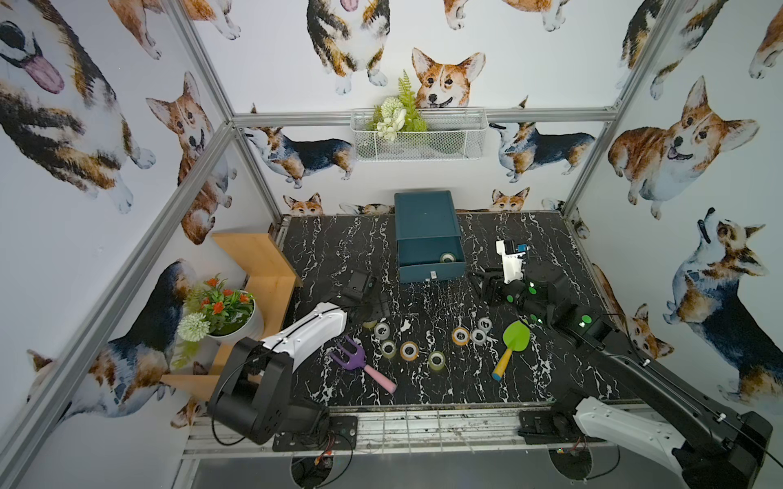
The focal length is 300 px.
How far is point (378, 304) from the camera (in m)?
0.82
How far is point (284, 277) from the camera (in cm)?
95.9
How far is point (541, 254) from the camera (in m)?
1.12
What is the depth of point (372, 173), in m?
1.13
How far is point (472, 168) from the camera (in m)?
1.12
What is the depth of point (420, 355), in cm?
87.6
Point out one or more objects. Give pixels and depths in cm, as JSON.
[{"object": "white wire basket", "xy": [451, 134], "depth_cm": 86.3}, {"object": "purple toy garden fork", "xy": [357, 357], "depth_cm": 87.4}, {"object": "fern and white flowers", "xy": [400, 114], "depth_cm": 79.1}]
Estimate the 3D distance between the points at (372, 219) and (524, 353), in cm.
72.7
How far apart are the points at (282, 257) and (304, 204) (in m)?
0.41
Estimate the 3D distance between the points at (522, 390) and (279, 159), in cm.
105.9
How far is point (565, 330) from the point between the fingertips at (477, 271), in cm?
25.0
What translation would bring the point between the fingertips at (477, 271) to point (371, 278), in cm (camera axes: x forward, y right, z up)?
0.1, -25.5, -1.9
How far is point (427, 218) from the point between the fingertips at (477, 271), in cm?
26.2
